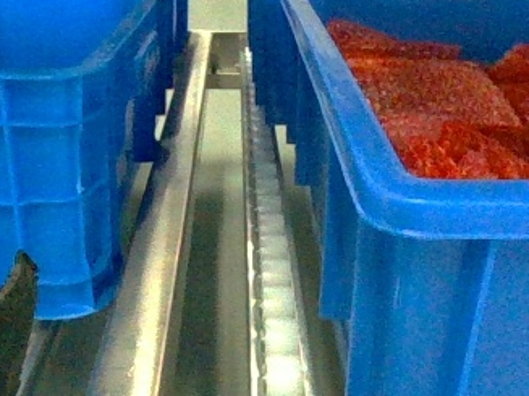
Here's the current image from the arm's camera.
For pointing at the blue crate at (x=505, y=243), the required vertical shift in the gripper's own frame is down.
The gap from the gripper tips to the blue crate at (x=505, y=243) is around 14.9 cm.
